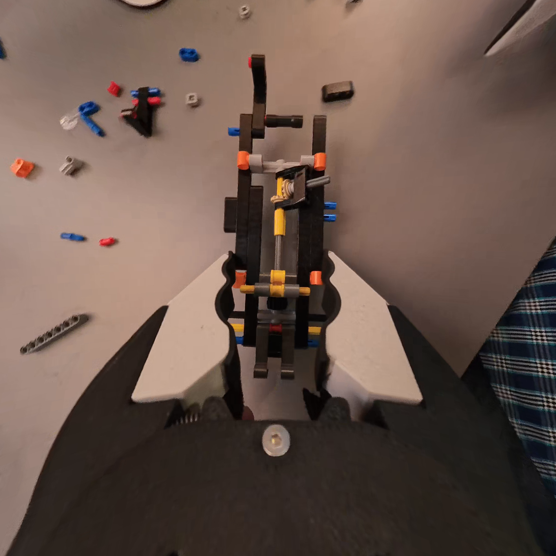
am i right that the half-built chassis at <279, 228> is further from camera than the surface at <177, 122>
Options: Yes | No

No

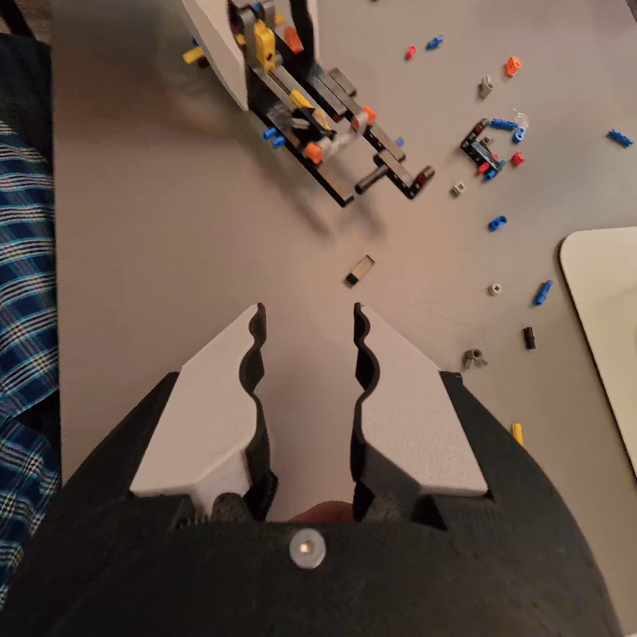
am i right that the surface at <385, 98> is further from camera than the small black beam at <360, 270>
Options: Yes | No

Yes

